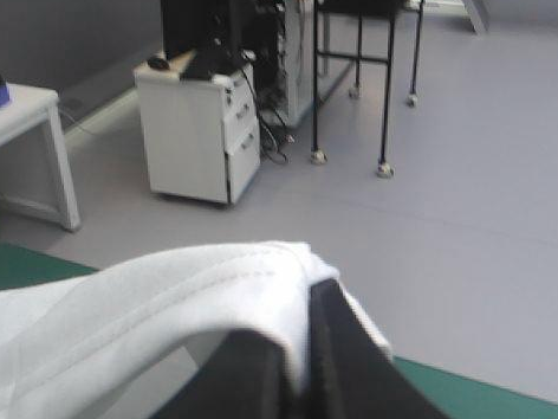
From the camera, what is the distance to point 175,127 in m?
2.499

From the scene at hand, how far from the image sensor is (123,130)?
10.892 feet

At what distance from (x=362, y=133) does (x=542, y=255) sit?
1.228m

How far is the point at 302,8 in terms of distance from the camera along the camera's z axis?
2827mm

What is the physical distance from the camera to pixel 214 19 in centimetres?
233.8

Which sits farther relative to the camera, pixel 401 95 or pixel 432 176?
pixel 401 95

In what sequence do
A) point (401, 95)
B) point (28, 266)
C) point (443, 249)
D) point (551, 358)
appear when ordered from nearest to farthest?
point (28, 266) → point (551, 358) → point (443, 249) → point (401, 95)

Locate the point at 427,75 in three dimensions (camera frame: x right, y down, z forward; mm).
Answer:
(998, -902, 3854)

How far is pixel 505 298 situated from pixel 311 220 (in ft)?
2.748

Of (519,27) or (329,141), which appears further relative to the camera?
(519,27)

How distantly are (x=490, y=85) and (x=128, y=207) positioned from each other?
240.5 centimetres

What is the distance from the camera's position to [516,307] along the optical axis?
2082 mm

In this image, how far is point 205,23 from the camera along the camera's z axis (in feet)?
7.536

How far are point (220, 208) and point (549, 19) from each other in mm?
3316

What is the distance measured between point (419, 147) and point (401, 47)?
4.436ft

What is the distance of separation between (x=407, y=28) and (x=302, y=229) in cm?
248.0

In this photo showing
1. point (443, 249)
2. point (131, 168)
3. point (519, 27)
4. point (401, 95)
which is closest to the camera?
point (443, 249)

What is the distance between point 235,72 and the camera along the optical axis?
2.417m

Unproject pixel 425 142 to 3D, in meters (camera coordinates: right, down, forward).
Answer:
(0.786, -0.360, 3.110)

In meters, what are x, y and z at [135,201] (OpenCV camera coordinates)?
(-0.662, -0.037, 2.714)

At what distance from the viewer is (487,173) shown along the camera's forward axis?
283.9 centimetres

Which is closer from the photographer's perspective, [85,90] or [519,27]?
[85,90]

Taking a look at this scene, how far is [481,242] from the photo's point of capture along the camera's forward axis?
7.863 feet
